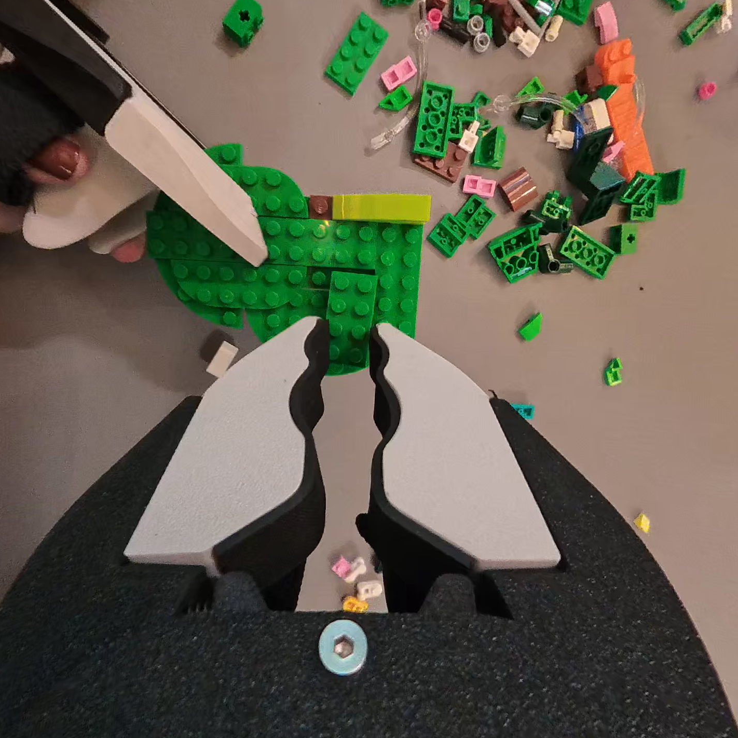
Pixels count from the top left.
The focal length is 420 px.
Operator: Estimate how far from the lens the lime tile near <381, 206> is.
Robot: 14 cm.
Operator: hey which is further back, the small green plate near <351, 302> or the table near <658, 399>
Robot: The table.
Operator: Find the real distance, not the image one, between the table near <658, 399> and pixel <298, 273>.
Robot: 24 cm.
Operator: Nearer to camera: pixel <644, 508>, or pixel <533, 519>?
Robot: Pixel <533, 519>.
Operator: Am I right that pixel <237, 688> is closer to the camera than pixel <149, 270>, or not? (yes/no)
Robot: Yes.
Operator: Which is farther from the spot the photo was taken from, pixel <298, 273> or pixel <616, 301>?
Robot: Pixel <616, 301>.
